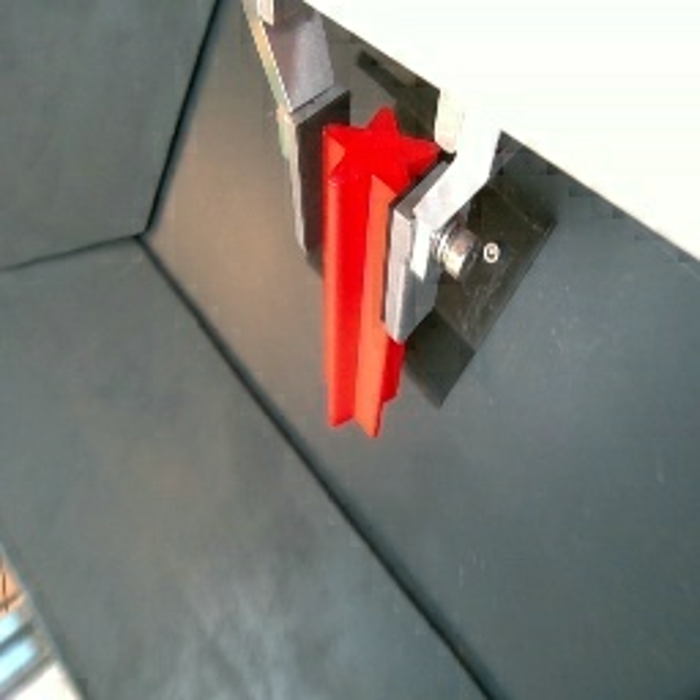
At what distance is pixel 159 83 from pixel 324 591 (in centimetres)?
34.2

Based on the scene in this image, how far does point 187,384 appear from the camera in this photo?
0.38m

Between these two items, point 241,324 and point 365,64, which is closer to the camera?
point 365,64

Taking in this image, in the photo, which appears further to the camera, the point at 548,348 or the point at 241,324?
the point at 241,324

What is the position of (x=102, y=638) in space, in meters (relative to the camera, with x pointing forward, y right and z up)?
(0.316, -0.179, -0.162)

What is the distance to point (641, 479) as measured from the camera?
0.26 m

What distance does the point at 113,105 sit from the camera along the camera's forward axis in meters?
0.36

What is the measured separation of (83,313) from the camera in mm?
395

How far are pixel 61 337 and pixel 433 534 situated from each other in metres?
0.35

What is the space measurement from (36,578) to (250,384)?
19.7 centimetres

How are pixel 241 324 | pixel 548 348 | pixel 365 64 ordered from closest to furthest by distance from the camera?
pixel 365 64
pixel 548 348
pixel 241 324

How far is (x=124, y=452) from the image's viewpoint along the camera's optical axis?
14.08 inches

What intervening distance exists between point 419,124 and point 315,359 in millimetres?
156

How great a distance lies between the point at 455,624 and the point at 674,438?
0.595ft

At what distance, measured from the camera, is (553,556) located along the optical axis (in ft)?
0.94

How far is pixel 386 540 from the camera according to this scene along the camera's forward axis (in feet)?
1.14

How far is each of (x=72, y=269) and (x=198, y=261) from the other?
0.419 feet

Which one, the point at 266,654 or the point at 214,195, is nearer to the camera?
the point at 266,654

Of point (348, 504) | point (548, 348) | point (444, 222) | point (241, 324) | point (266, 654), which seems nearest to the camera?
point (444, 222)

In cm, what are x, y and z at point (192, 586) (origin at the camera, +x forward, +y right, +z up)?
(32.9, -11.6, -13.8)

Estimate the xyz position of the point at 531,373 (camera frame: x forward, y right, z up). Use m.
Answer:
(0.277, 0.124, -0.011)

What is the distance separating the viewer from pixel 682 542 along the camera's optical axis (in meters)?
0.25

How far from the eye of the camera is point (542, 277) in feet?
0.87
